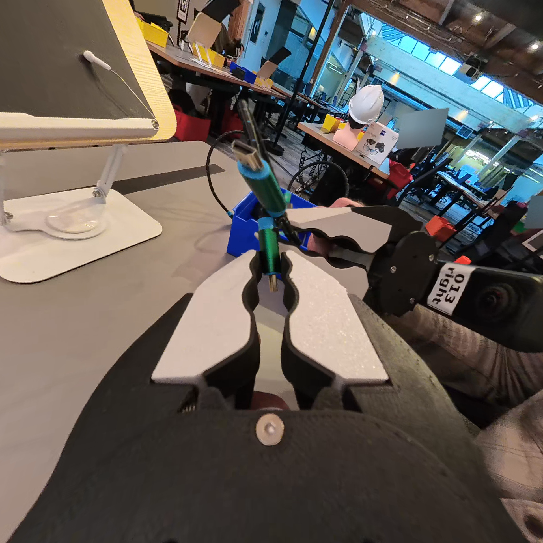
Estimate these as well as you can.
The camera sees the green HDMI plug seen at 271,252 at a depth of 12.7 cm.
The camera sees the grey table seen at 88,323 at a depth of 27.9 cm.
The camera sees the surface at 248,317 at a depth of 8.2 cm.
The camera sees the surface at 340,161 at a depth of 172.6 cm.
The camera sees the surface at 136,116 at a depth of 32.2 cm.
